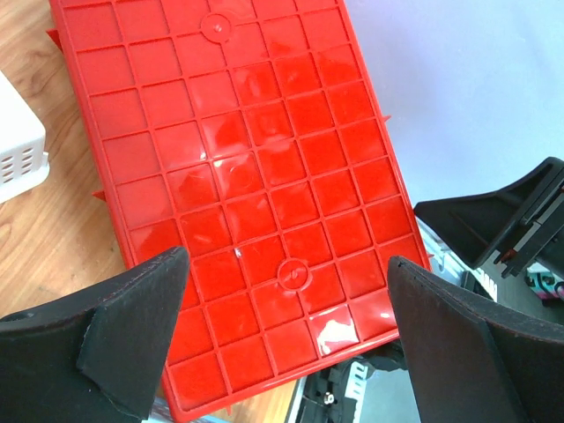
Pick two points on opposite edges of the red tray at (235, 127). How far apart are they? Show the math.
True size ≈ 25.5 cm
Edges: (110, 213), (384, 128)
Size in pixels = sqrt((384 - 110)^2 + (213 - 128)^2) = 287 px
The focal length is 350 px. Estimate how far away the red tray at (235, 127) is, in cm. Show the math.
Distance = focal length * true size / size in pixels = 350 * 25.5 / 287 = 31.1 cm
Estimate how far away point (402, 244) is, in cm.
32.3
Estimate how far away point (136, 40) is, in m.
0.292
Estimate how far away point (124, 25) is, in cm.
29.1
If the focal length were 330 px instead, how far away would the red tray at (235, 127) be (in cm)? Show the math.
Distance = focal length * true size / size in pixels = 330 * 25.5 / 287 = 29.3 cm
